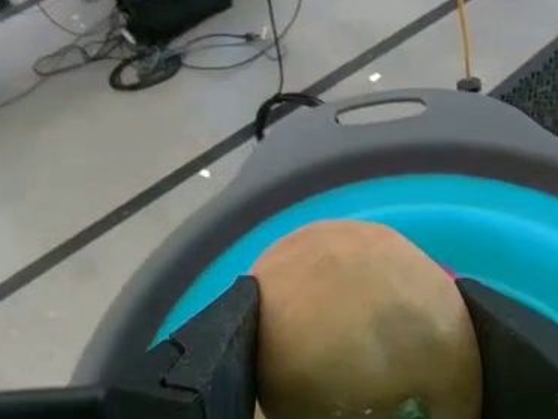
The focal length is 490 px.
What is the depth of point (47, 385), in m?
1.329
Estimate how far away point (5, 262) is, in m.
1.629
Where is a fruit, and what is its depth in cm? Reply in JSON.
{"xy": [367, 364], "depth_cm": 8.3}
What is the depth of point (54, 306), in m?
1.484
